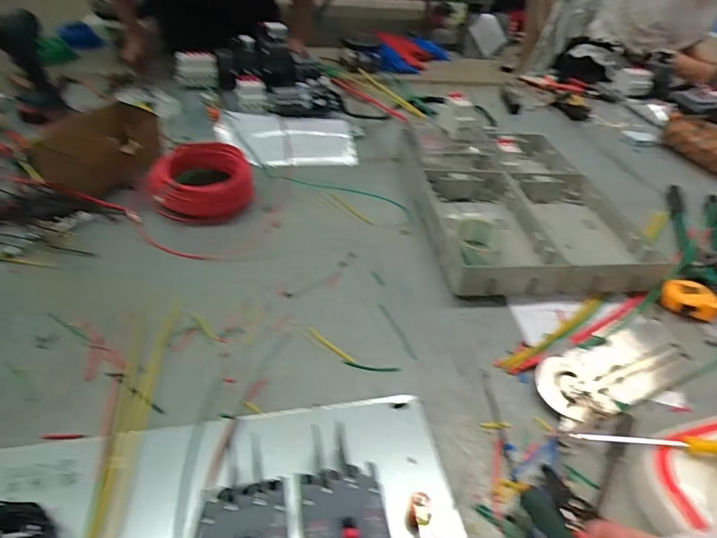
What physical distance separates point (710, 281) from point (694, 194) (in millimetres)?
356

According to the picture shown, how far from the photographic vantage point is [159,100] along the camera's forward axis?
1.202m

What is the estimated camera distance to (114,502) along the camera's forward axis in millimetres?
437

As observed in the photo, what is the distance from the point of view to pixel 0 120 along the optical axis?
42.60 inches

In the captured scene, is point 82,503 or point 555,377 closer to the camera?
point 82,503

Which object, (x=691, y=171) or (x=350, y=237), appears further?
(x=691, y=171)

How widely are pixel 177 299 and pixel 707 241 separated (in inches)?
37.56

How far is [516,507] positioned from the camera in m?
0.495

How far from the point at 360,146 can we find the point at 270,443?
0.808m

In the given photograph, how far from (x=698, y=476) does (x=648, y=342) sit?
229mm

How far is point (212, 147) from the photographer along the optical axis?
90.8 centimetres

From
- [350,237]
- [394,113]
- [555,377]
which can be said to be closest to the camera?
[555,377]

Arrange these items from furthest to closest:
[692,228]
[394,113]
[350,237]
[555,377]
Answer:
1. [394,113]
2. [692,228]
3. [350,237]
4. [555,377]

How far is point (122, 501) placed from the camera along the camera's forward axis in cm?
44.4

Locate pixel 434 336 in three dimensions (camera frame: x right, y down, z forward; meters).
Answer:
(0.110, 0.097, 0.682)

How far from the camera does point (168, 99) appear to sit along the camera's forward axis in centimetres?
121.5

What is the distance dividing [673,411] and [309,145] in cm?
85.1

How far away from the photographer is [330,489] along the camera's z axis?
1.411ft

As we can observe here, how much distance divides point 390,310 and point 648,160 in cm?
86.3

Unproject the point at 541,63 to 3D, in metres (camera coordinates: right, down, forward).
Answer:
(0.753, -0.844, 1.946)

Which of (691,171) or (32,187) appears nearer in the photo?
(32,187)

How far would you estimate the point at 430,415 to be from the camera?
57.0 cm

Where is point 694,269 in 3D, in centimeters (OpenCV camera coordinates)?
(56.4, 0.1, 79.3)
